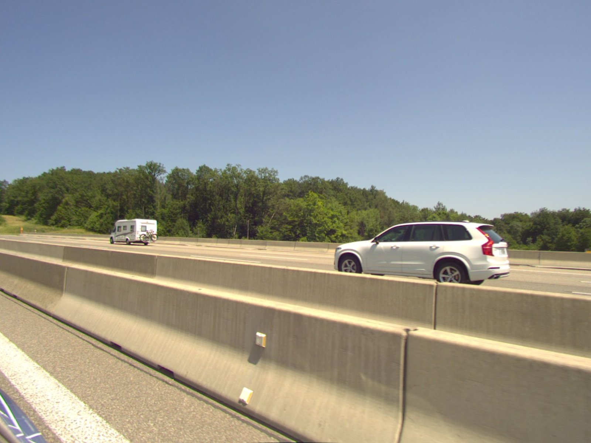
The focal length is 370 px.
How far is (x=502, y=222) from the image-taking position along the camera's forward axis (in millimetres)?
8648

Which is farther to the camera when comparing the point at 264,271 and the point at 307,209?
the point at 307,209

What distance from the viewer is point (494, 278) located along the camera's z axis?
8439mm

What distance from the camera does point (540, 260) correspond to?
25.8 feet

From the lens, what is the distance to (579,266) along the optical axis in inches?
302

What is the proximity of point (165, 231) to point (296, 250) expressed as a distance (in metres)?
13.9

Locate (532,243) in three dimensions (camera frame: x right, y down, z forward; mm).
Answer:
(5189, 456, 8085)

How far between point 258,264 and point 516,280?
11.1 m

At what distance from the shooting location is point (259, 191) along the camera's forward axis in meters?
79.7

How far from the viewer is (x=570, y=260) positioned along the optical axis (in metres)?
7.53

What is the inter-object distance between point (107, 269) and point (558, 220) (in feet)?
34.8

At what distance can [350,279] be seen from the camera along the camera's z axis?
11.3 m

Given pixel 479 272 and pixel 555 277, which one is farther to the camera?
pixel 479 272

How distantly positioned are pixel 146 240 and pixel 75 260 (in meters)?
25.5

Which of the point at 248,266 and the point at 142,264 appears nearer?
the point at 142,264

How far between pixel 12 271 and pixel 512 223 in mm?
11442

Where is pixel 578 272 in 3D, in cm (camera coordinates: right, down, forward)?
(572, 100, 746)

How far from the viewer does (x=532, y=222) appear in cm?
830

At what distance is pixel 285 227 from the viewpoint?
77276 millimetres

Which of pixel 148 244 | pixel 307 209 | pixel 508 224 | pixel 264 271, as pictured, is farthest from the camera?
pixel 307 209

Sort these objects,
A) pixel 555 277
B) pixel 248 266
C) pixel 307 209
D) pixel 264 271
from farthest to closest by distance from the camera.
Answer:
pixel 307 209
pixel 248 266
pixel 264 271
pixel 555 277

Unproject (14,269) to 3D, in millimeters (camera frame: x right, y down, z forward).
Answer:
(-6311, 1040, 8262)

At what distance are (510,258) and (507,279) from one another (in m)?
0.47
